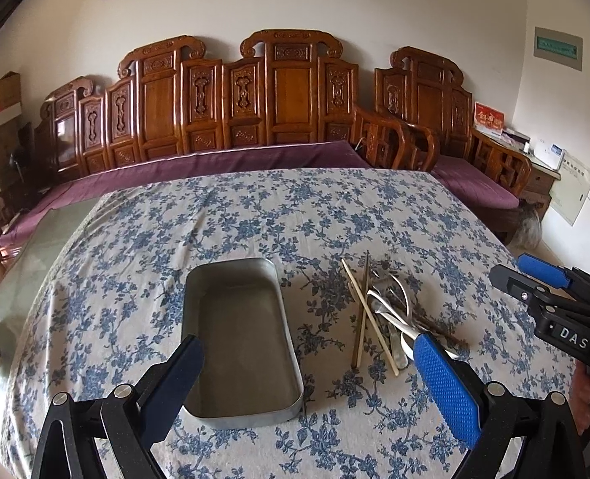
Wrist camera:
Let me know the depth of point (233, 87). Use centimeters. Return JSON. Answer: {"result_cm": 113.9}
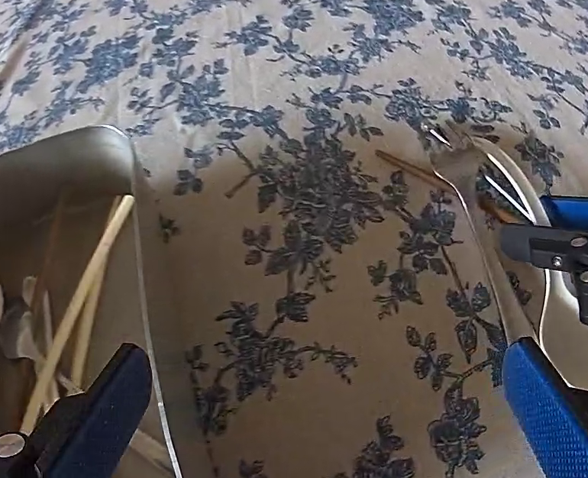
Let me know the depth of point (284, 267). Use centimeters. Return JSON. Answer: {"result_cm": 22.3}
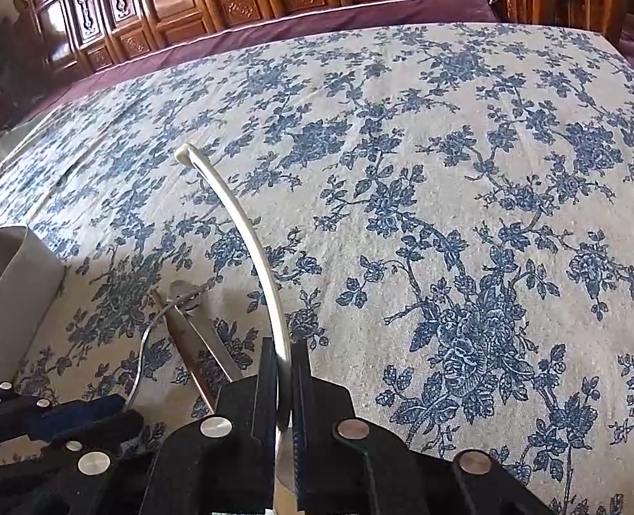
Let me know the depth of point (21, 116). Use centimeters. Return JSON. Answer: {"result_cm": 134.0}
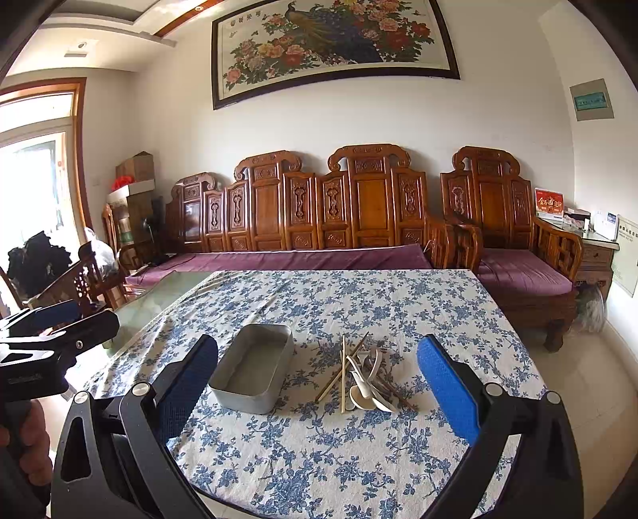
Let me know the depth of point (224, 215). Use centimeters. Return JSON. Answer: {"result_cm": 173.7}
